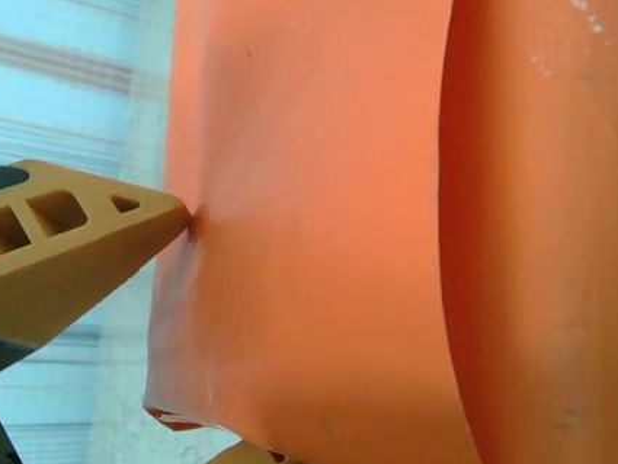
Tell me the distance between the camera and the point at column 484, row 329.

5.0 cm

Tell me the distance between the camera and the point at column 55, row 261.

12.6 cm

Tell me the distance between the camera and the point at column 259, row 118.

10.5 cm

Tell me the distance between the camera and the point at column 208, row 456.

30.7 cm

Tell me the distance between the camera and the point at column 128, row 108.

63.5 cm

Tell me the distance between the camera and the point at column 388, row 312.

6.0 cm

